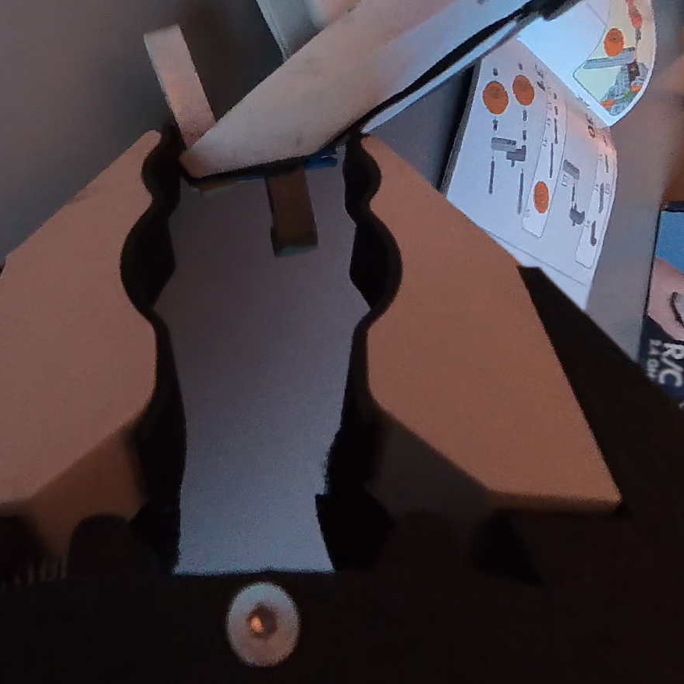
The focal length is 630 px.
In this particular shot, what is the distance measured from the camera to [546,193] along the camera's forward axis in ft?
0.880

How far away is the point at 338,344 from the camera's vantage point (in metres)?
0.200

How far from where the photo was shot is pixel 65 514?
0.221 ft

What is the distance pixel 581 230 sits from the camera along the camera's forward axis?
0.296 m

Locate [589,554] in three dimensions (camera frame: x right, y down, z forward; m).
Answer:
(0.022, 0.018, 0.068)

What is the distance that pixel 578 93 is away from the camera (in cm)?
28.7

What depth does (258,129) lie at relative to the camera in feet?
0.380

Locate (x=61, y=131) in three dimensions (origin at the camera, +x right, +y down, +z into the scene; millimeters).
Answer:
(-61, -45, 125)

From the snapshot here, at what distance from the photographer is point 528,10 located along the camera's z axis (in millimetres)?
156

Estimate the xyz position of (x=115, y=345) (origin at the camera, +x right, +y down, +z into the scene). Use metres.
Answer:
(-0.029, 0.000, 0.080)

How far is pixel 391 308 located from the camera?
0.289 ft

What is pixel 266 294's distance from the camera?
17.5cm
